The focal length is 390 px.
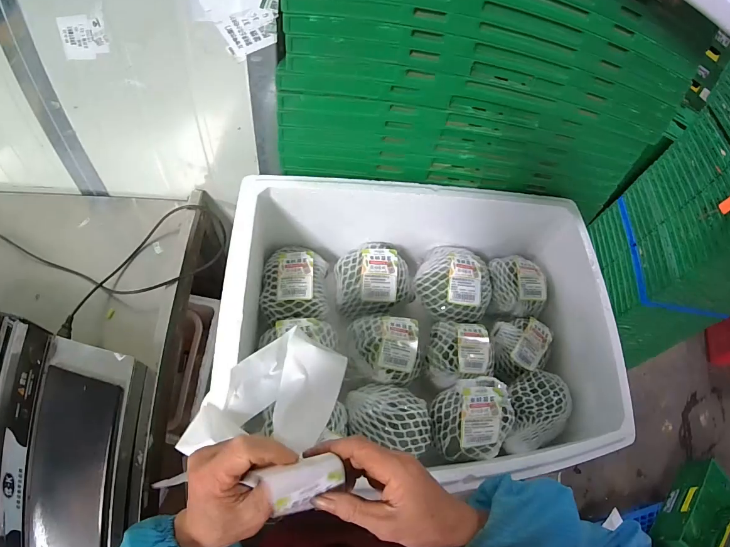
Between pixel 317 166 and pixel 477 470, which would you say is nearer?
pixel 477 470

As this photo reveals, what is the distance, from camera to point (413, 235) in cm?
63.9

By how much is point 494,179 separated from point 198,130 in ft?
1.603

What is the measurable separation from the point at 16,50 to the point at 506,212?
0.867m

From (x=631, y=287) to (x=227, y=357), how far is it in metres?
1.127

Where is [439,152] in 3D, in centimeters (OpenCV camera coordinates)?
(11.3, -17.6, 54.4)

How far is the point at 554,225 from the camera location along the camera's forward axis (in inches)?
24.07

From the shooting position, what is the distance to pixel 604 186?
587 millimetres

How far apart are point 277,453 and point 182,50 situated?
0.483 meters

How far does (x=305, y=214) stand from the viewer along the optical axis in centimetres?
56.7

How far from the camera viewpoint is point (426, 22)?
0.365 m

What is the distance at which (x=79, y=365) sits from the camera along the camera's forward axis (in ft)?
1.433

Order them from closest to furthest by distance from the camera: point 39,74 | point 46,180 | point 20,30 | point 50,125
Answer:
point 20,30 < point 39,74 < point 50,125 < point 46,180

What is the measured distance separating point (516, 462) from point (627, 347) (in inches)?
44.55

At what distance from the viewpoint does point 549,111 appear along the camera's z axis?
46.4cm

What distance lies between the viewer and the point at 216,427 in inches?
13.32

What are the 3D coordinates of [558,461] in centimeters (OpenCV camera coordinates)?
(24.0, 23.3, 38.8)

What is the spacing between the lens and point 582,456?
39.5 cm

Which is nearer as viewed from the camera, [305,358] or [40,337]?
[305,358]

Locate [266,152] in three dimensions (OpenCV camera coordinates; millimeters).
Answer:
(-157, -193, 580)

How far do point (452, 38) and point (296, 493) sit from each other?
0.477 metres

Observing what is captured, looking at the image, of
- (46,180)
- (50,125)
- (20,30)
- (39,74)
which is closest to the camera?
(20,30)

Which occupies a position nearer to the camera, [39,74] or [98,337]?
[39,74]
